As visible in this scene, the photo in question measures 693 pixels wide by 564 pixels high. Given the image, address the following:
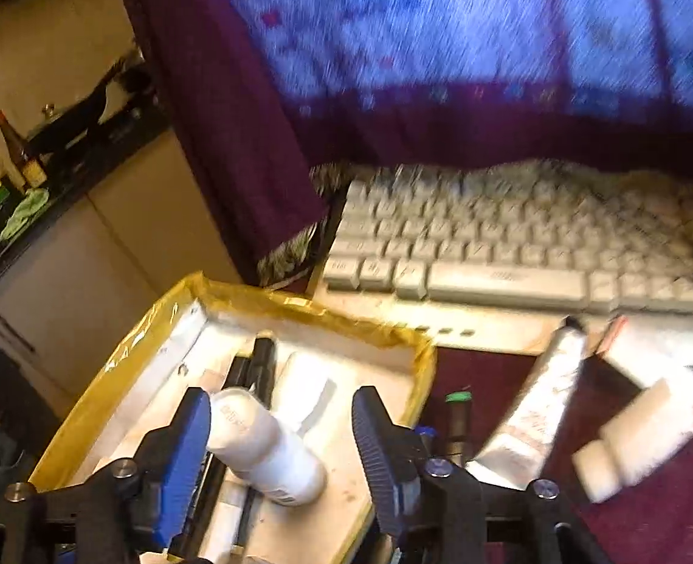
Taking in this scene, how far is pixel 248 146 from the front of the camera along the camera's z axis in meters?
0.25

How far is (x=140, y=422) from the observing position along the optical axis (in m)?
0.22

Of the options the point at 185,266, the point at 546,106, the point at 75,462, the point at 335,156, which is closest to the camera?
the point at 75,462

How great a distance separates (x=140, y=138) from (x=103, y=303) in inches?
16.87

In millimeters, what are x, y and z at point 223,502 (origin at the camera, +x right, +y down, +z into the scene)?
(-58, 111, 157)

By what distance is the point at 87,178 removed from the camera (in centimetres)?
68.9

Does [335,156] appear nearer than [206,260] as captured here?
Yes

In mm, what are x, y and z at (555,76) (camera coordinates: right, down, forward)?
(147, -136, 196)

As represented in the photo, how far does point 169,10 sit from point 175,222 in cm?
79.9

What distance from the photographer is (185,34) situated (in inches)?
7.61

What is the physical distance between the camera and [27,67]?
0.73 metres

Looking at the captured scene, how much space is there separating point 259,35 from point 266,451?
11.11 inches

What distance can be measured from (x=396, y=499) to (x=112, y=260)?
35.46 inches

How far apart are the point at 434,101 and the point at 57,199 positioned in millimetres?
804

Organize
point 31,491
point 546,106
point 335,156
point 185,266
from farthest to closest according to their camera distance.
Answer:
point 185,266
point 335,156
point 546,106
point 31,491

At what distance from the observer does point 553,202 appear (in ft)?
0.79

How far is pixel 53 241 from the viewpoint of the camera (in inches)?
25.00

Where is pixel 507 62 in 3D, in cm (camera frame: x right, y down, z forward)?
(11.4, -14.3, 20.1)

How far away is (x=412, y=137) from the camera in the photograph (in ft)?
0.84

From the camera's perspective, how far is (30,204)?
2.098 feet

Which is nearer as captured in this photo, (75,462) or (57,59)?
(75,462)

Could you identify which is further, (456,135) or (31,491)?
(456,135)

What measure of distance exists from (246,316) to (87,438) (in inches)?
5.66
